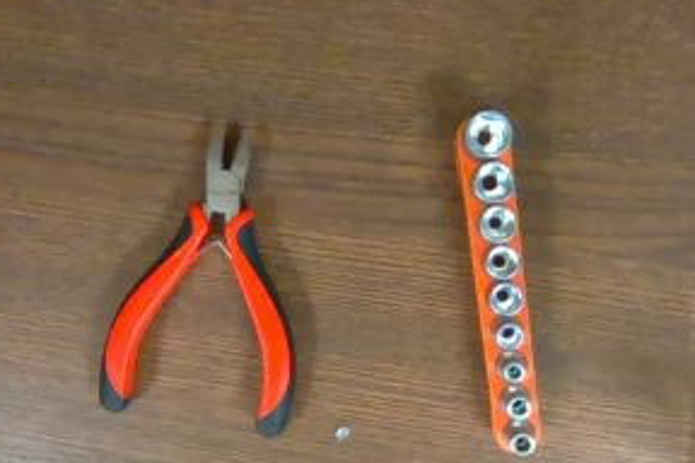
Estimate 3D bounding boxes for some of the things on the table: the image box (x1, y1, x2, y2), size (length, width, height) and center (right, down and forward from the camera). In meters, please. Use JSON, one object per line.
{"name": "orange socket set", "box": [456, 111, 541, 456], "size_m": [0.119, 0.018, 0.021], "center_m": [0.053, 0.019, 0.276]}

